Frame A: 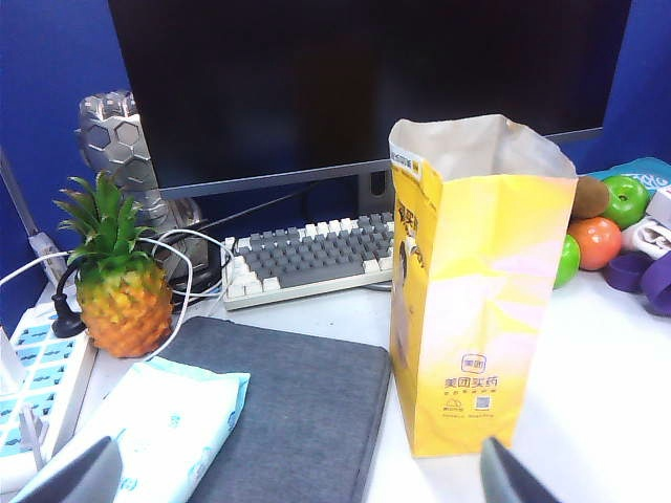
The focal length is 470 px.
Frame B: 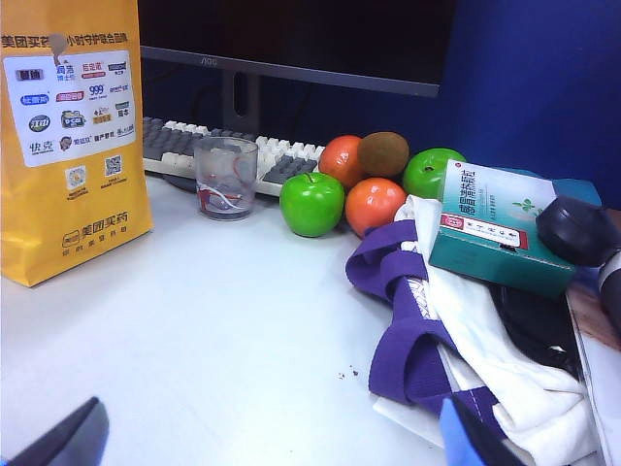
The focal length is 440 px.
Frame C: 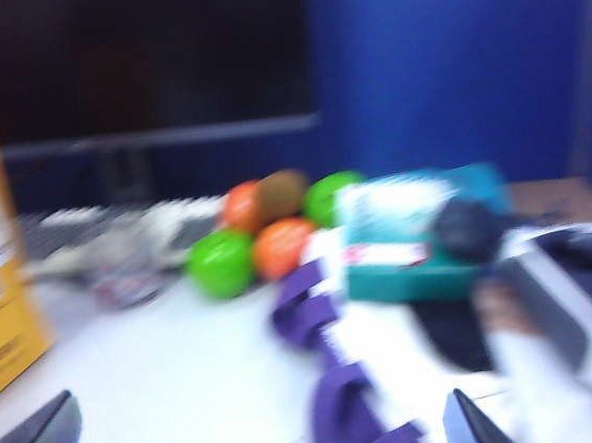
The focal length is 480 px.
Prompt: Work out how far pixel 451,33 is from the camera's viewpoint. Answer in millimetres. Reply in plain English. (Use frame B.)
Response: Maybe 522 millimeters.

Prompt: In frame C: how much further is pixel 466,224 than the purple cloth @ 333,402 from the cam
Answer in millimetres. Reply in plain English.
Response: Depth difference is 77 millimeters.

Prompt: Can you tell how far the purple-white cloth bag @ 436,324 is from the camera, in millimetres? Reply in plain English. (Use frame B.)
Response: I'd say 325 millimeters.

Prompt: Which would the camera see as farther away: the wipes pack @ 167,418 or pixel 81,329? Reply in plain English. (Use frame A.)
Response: I think pixel 81,329.

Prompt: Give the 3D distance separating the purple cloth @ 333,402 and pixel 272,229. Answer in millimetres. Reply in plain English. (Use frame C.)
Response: Somewhere around 271 millimeters.

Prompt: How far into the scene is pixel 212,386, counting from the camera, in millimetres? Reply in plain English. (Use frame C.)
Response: Depth: 438 millimeters.

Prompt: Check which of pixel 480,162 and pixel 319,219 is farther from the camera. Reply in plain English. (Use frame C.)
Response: Pixel 480,162, I'd say.

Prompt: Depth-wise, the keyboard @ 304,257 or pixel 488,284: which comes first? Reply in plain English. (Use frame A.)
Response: I'd say pixel 488,284.

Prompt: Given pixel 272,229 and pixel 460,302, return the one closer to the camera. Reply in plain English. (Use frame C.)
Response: Pretty sure it's pixel 460,302.

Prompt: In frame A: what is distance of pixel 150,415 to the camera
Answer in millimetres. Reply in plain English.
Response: 434 millimeters from the camera.

